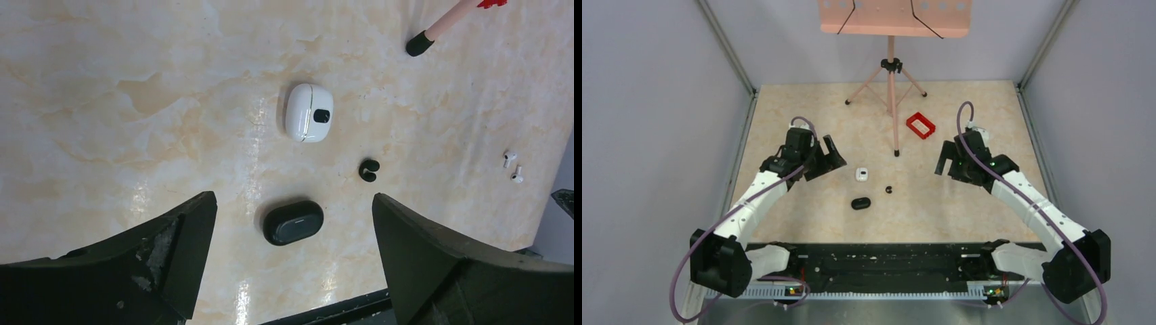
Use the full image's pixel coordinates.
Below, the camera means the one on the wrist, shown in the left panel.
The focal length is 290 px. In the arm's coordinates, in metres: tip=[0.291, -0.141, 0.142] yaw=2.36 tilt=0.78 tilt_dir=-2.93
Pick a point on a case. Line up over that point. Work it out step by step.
Case: pixel (294, 224)
Spot straight below the gripper: (221, 153)
Error right in the image ~ 0.062 m
Error up in the image ~ -0.072 m
Image right, in the arm's axes = (cos(yaw), sin(yaw)) = (cos(2.36), sin(2.36)) = (-0.710, 0.704)
Image up, in the arm's axes = (-sin(yaw), cos(yaw)) = (-0.704, -0.710)
Move = error right * image right + error up * image up = 0.062 * (-0.710, 0.704) + (-0.072) * (-0.704, -0.710) = (0.007, 0.095) m
Target = tip + move = (0.291, -0.141) + (0.007, 0.095) = (0.298, -0.046) m
Length of the move = sqrt(0.007**2 + 0.095**2) = 0.095 m
Already lined up (within 0.02 m)? 0.095 >= 0.02, so no
